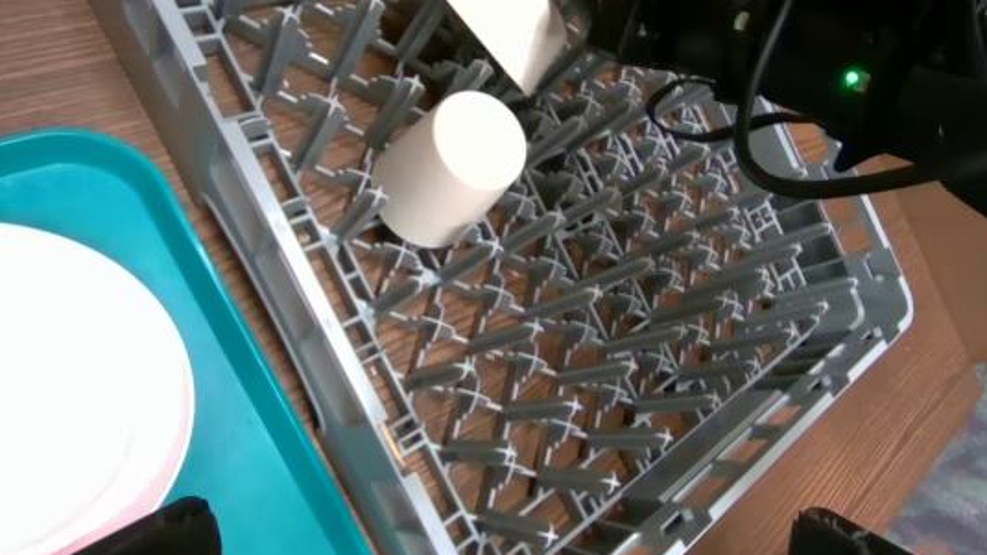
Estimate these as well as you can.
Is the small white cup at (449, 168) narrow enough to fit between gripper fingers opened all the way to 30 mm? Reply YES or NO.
NO
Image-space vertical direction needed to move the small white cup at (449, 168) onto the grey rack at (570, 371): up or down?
down
